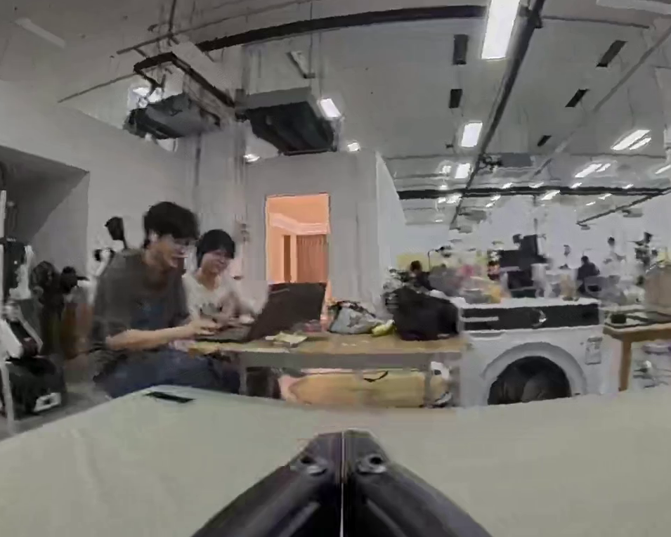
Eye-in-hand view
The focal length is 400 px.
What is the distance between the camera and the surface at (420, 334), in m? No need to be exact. About 1.42 meters
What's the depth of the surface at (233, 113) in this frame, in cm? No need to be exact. About 604 centimeters
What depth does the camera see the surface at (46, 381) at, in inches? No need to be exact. About 87 inches
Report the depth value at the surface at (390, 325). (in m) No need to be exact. About 1.57 meters
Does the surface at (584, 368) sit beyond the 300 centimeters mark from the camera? Nope
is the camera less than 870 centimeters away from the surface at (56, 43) Yep
